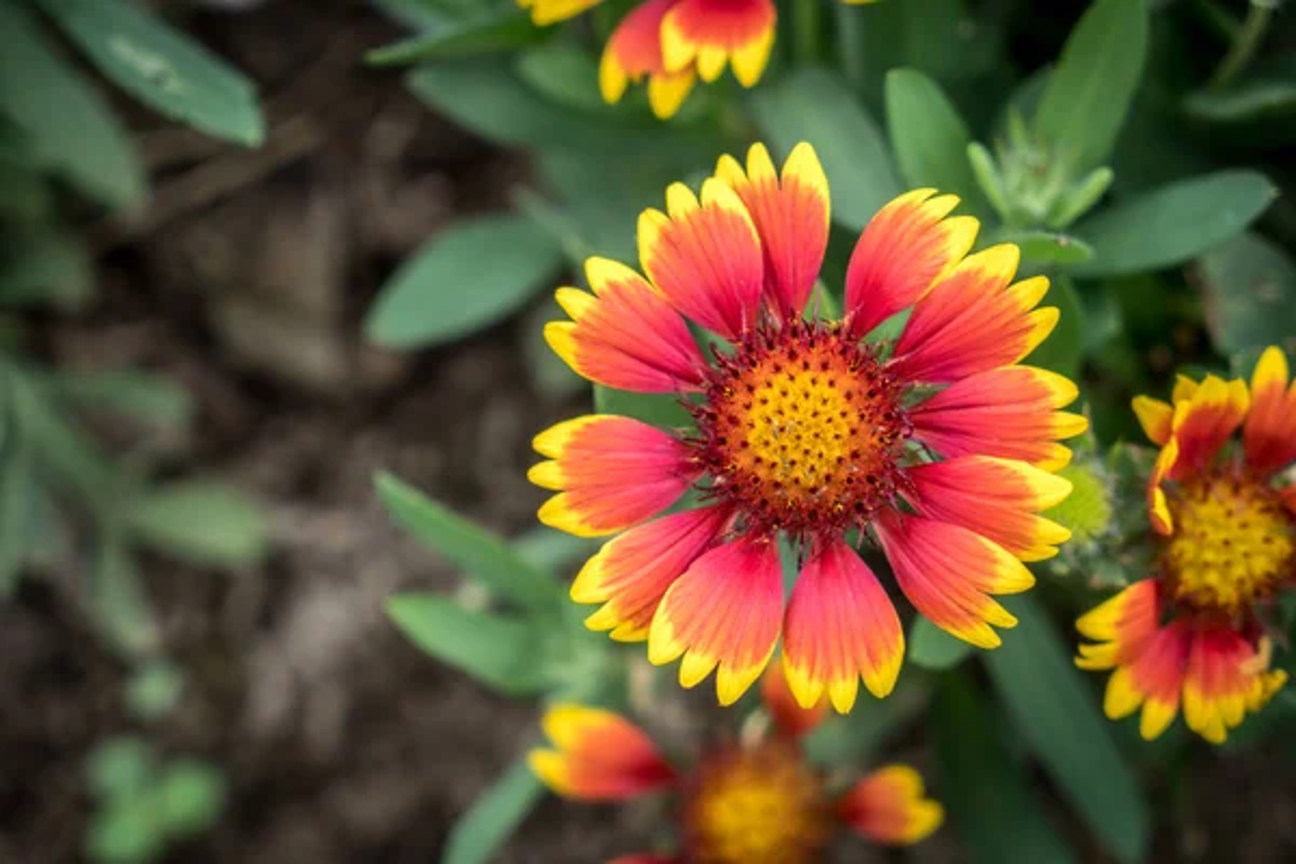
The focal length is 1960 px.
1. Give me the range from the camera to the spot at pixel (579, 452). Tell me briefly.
Looks like 21.9 centimeters.
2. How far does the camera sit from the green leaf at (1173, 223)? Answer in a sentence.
The camera is 24.5 centimeters from the green leaf at (1173, 223).
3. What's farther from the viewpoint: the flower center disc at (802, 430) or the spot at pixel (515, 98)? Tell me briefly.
The spot at pixel (515, 98), I'd say.
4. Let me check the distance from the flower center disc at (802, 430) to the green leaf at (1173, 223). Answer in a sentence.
It's about 5.8 centimeters.
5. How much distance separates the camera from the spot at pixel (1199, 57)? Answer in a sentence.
The spot at pixel (1199, 57) sits about 29.0 centimeters away.
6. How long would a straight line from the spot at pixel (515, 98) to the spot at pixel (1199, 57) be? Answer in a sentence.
They're about 10.3 centimeters apart.
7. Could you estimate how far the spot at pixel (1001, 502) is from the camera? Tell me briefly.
Maybe 21.1 centimeters.
